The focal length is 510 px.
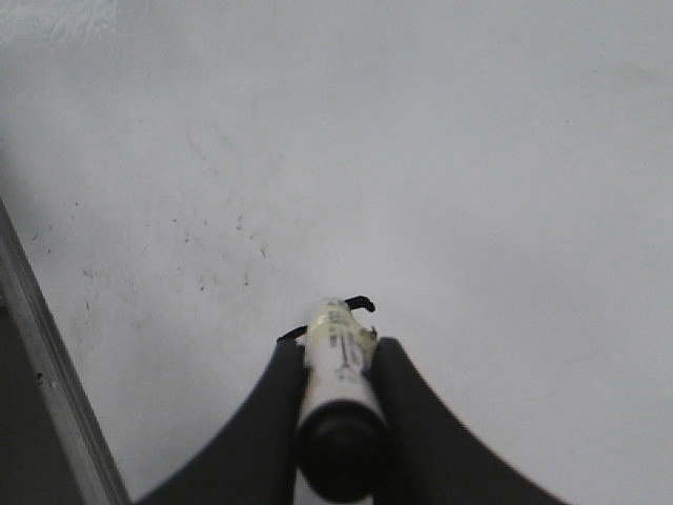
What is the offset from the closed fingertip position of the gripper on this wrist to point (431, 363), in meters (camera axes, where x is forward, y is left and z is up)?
(0.072, -0.033, -0.013)

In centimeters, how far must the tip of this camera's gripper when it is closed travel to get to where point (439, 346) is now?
8.1

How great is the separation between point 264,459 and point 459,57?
191 millimetres

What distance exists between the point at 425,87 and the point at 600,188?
81 mm

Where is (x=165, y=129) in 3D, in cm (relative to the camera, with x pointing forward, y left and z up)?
(26.9, 9.1, 5.8)

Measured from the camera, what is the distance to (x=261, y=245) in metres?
0.23

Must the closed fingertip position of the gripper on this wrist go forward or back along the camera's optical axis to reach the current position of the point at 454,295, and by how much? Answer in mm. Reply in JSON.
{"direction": "forward", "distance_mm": 75}

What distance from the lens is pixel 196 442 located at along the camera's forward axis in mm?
216

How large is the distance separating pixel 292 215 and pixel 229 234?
0.03 meters

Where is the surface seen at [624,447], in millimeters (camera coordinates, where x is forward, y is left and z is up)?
(161, -88, -64)

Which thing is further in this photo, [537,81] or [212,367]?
[212,367]

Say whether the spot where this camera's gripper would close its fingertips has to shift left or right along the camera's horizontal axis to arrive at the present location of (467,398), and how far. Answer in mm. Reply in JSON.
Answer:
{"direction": "right", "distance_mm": 44}

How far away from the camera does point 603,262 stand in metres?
0.18

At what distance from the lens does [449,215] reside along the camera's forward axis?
0.658ft

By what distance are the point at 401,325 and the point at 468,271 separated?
33 mm

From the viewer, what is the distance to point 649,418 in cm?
16.0

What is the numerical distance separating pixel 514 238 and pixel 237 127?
0.464 ft

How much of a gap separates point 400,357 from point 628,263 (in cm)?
11.0

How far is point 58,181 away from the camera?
0.948 feet

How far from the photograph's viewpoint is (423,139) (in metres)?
0.21

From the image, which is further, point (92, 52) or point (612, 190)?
point (92, 52)

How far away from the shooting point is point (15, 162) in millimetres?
307

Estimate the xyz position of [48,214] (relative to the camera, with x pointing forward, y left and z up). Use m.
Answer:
(0.285, 0.160, 0.015)

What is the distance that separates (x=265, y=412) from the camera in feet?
0.27

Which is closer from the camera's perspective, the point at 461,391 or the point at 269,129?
the point at 461,391

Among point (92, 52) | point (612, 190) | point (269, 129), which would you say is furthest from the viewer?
point (92, 52)

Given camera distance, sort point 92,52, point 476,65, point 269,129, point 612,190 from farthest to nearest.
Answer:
point 92,52 > point 269,129 > point 476,65 > point 612,190
